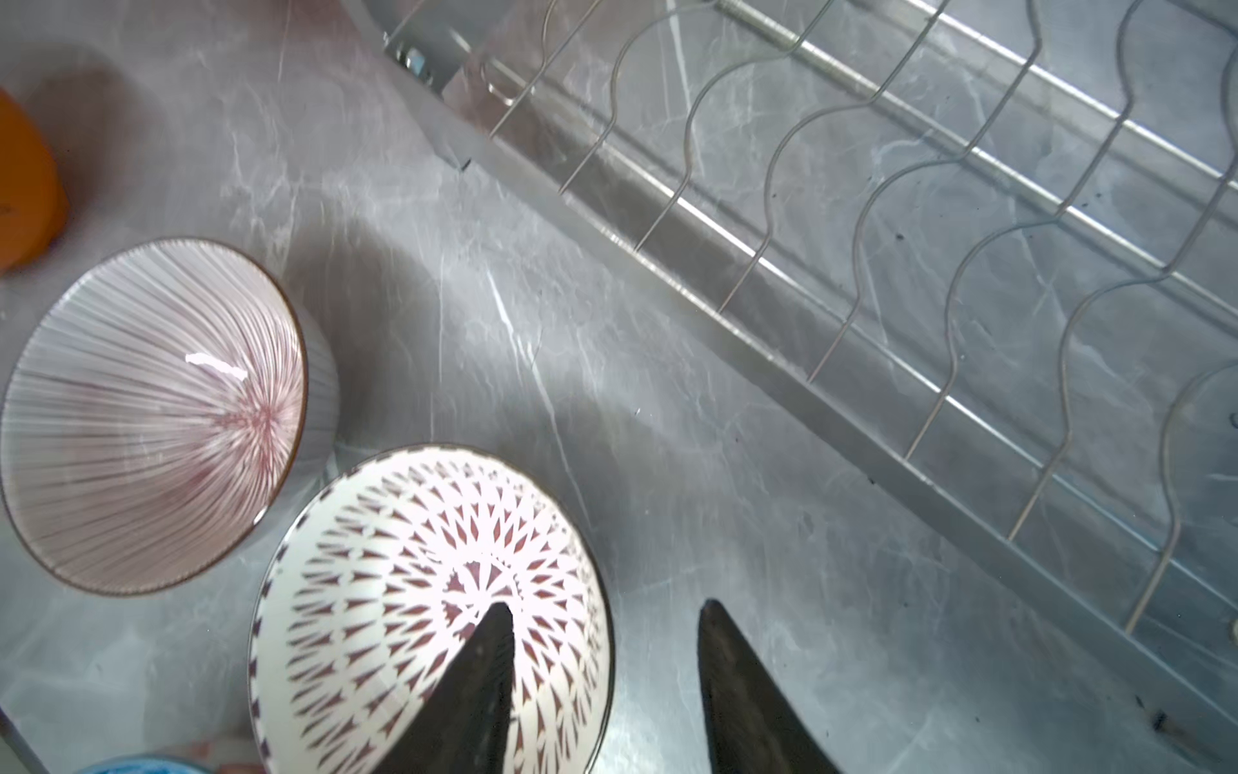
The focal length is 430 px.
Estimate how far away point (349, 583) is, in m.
0.163
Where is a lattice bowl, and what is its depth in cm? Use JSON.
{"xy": [403, 570], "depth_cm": 17.6}
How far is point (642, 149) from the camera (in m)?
0.221
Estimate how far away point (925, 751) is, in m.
0.167
